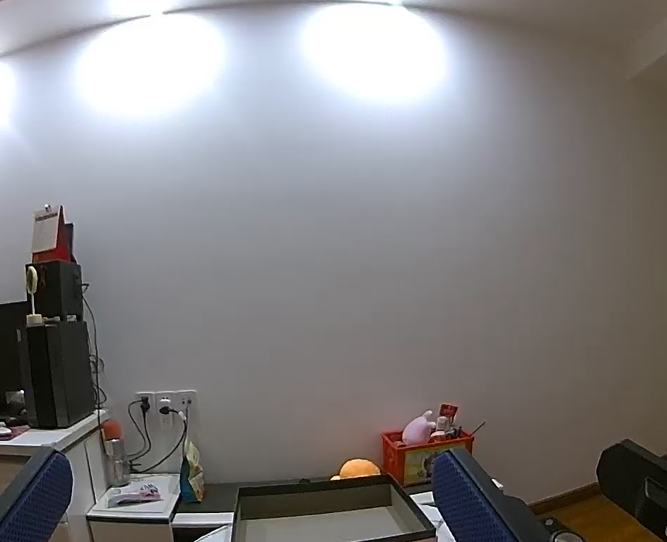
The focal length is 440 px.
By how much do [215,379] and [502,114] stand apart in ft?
5.972

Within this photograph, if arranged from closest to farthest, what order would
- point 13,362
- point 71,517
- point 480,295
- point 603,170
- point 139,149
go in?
point 71,517 → point 13,362 → point 139,149 → point 480,295 → point 603,170

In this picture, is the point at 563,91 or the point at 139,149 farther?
the point at 563,91

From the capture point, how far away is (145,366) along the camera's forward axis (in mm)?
1559

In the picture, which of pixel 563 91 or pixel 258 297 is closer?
pixel 258 297

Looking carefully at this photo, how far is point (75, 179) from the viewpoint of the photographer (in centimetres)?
159.8

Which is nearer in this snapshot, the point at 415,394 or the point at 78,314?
the point at 78,314

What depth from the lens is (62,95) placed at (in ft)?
5.364

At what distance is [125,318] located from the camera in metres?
1.566

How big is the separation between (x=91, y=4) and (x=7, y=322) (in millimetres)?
1517

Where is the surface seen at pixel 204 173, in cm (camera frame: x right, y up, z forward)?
(-50.9, 40.5, 168.7)

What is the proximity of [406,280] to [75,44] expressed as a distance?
193.2 cm

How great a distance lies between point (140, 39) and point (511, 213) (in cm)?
190.6

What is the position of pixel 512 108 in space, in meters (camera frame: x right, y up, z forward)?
(0.939, 0.835, 1.989)

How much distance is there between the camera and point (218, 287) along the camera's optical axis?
1642 mm

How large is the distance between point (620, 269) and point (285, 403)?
6.187 feet

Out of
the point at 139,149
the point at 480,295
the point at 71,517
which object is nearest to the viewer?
the point at 71,517

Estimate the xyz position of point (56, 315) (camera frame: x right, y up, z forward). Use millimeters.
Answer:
(-939, -134, 1268)

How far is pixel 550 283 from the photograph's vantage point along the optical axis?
1.904m

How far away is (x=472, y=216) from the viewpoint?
1.865 metres

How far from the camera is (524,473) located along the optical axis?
1.784 metres

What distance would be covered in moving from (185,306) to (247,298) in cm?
24.5

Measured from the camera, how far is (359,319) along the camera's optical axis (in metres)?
1.721
